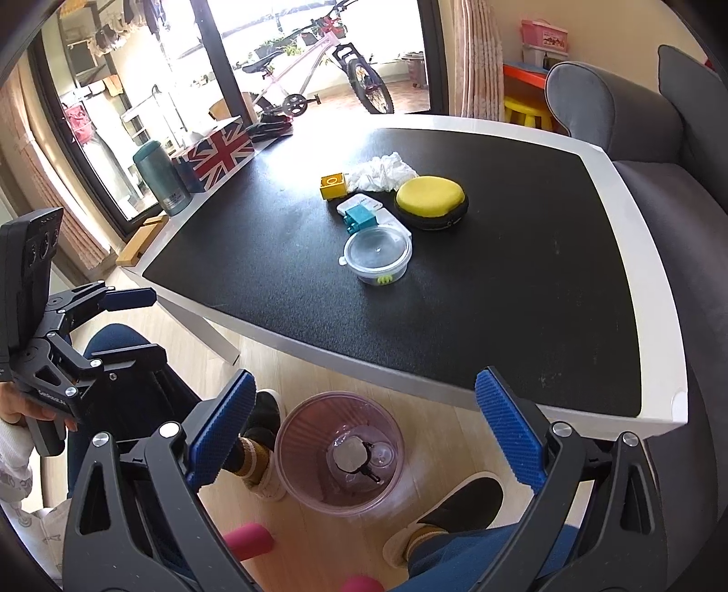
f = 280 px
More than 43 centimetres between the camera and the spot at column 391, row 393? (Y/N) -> Y
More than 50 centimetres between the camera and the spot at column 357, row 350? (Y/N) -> N
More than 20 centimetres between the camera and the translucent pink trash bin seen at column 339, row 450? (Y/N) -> Y
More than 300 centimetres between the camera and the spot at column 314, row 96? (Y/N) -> N
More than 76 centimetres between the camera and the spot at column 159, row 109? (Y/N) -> Y
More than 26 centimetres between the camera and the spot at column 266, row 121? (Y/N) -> Y
